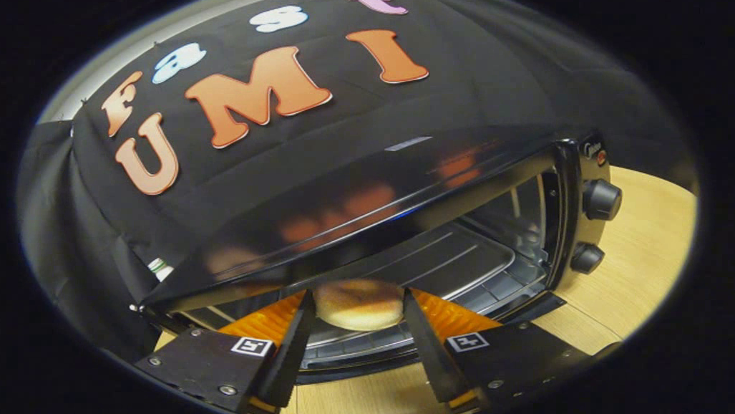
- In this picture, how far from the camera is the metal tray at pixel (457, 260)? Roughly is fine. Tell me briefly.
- Estimated at 20 cm.
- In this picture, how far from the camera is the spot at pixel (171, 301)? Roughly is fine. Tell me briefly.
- Estimated at 9 cm.
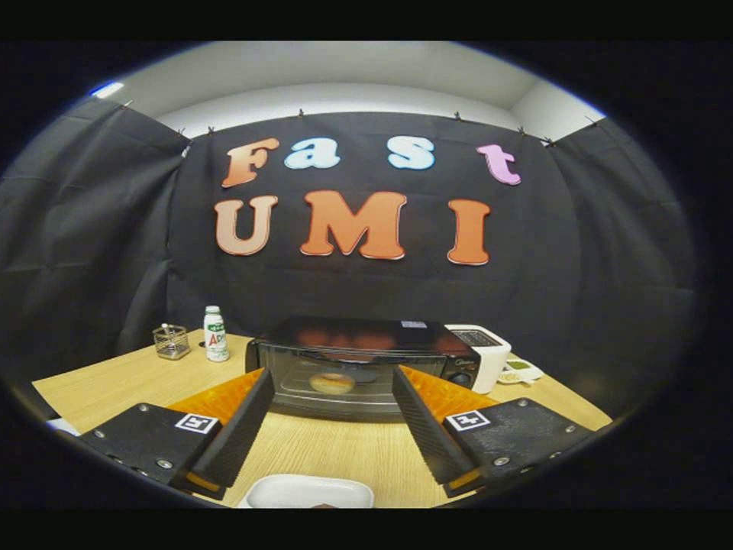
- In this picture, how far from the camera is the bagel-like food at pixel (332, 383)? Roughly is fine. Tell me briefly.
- Estimated at 36 cm.
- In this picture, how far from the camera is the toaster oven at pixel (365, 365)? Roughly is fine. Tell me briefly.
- Estimated at 33 cm.
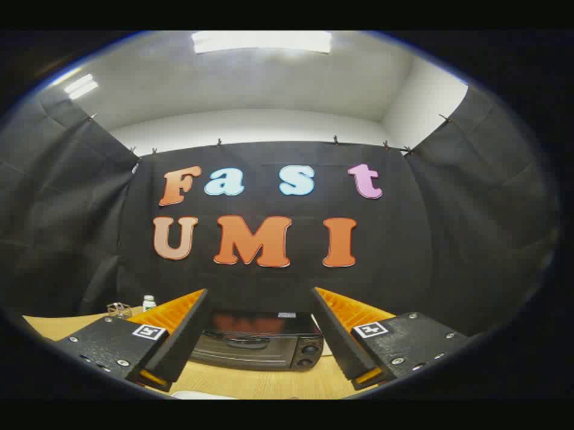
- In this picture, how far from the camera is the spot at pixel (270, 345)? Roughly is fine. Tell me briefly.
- Estimated at 32 cm.
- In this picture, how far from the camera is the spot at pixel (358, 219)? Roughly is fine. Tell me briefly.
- Estimated at 94 cm.
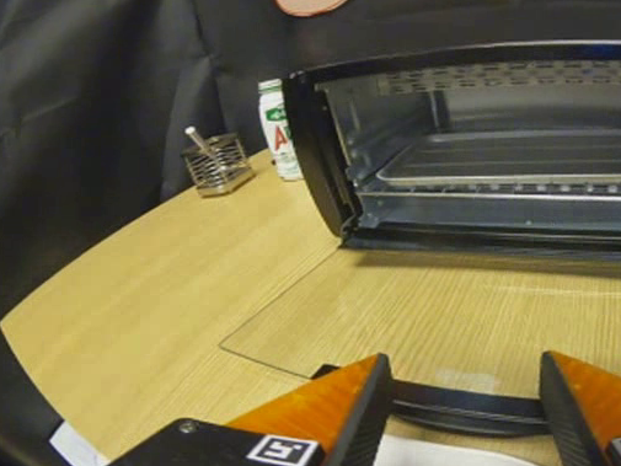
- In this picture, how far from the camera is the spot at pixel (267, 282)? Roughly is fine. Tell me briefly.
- Estimated at 37 cm.
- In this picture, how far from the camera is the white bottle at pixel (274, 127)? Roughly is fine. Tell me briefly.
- Estimated at 61 cm.
